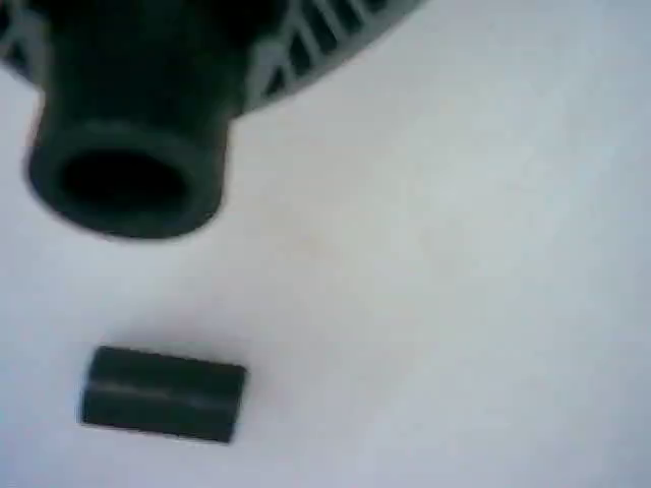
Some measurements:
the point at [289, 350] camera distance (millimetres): 223
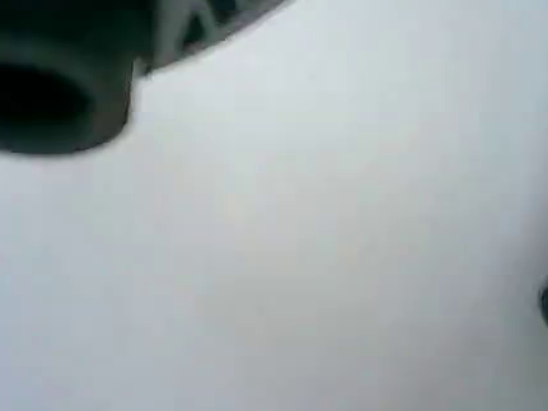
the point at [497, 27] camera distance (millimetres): 169
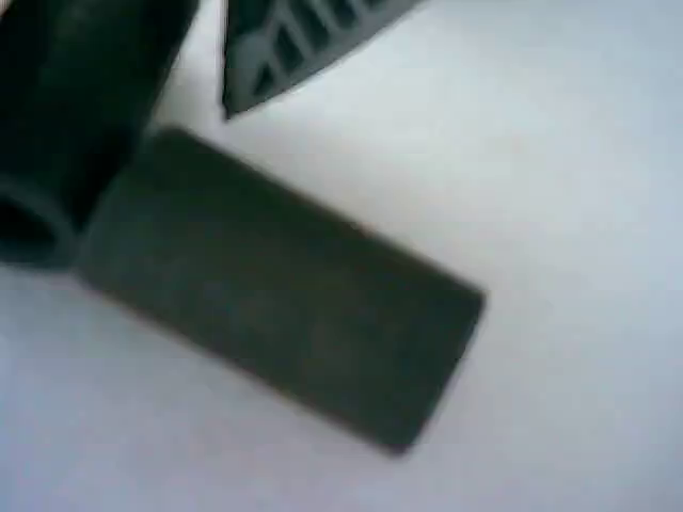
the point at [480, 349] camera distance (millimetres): 154
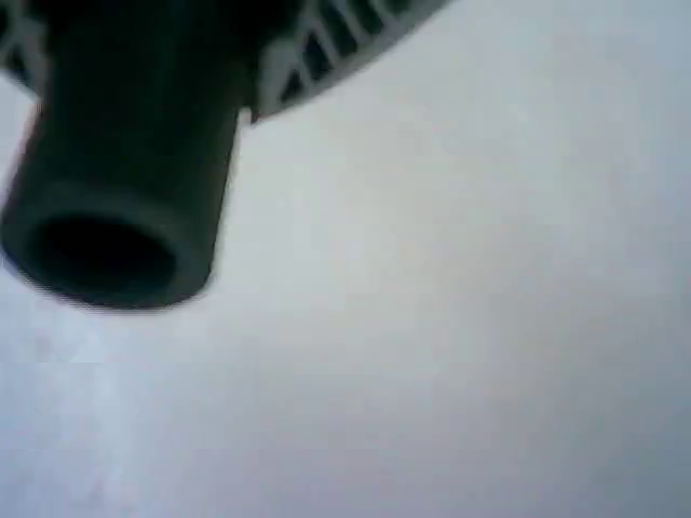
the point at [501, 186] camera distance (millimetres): 180
